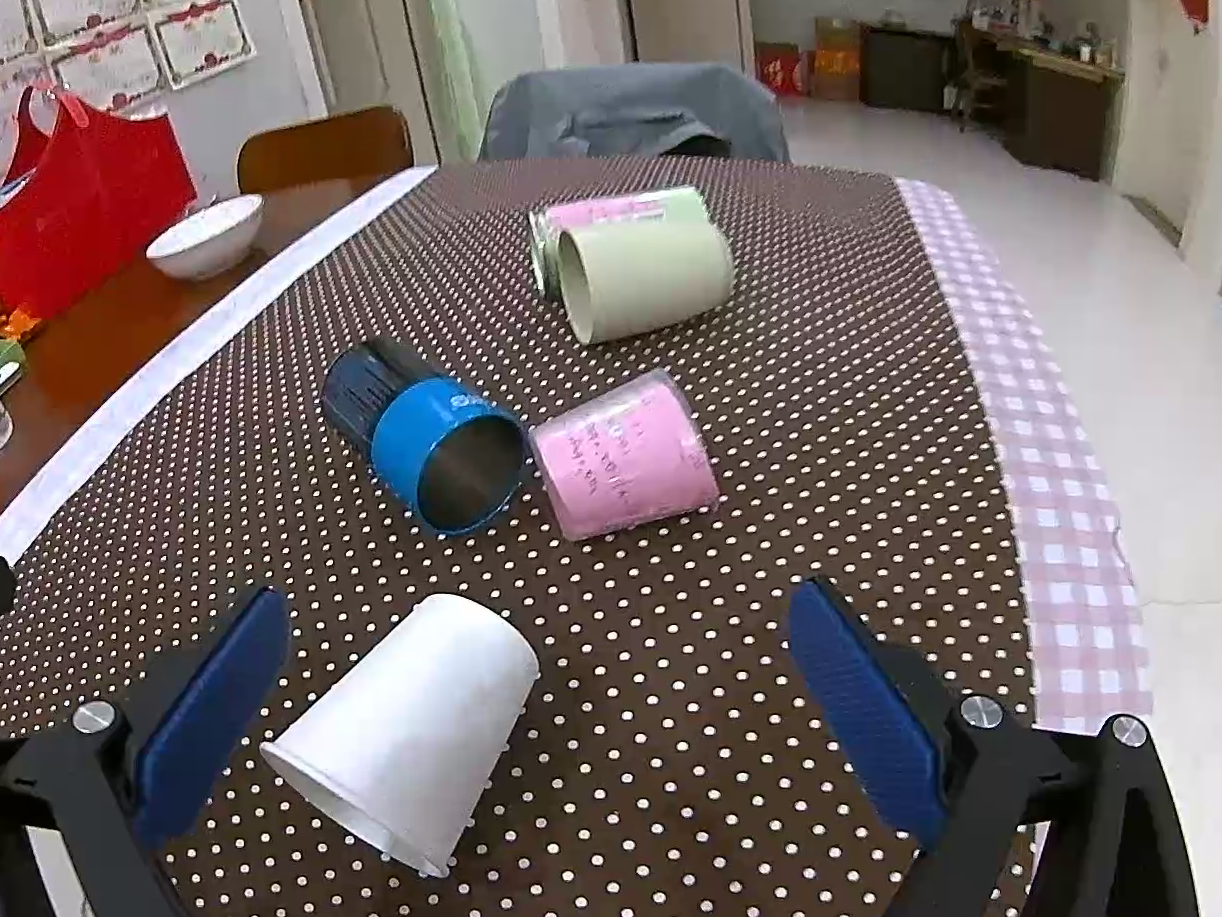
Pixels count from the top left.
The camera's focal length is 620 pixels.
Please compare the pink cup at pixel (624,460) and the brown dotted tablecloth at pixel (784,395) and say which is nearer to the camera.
The pink cup.
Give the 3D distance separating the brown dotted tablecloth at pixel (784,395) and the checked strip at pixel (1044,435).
6.9 inches.
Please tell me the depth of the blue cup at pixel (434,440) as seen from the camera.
10.7 inches.
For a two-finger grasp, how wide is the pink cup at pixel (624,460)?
2.7 inches.
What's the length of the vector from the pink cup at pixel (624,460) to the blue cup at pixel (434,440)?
3.3 inches.
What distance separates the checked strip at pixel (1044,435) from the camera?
11.2 inches.
